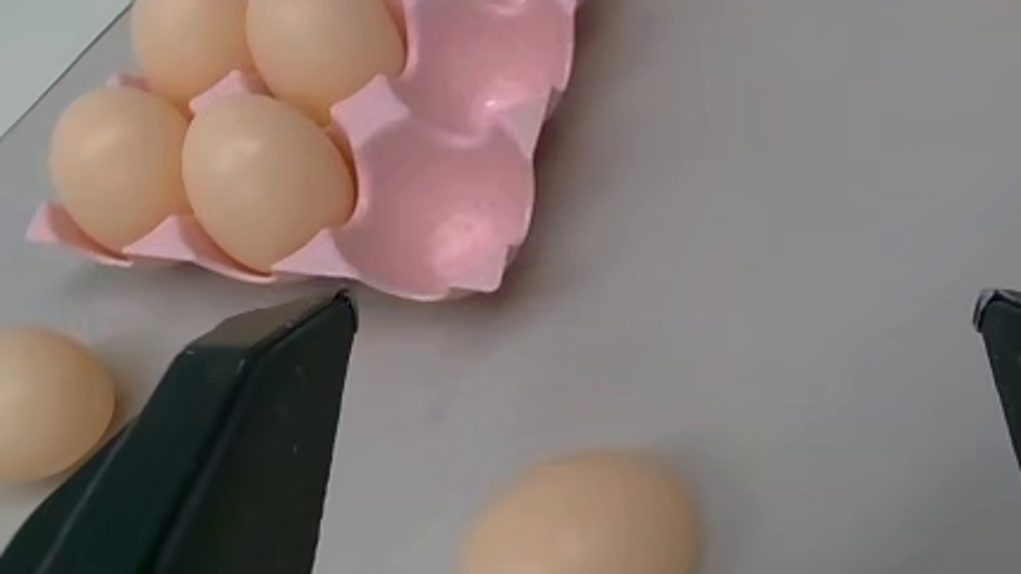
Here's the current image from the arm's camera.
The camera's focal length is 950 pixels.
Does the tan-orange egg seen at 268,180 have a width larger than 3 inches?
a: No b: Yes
a

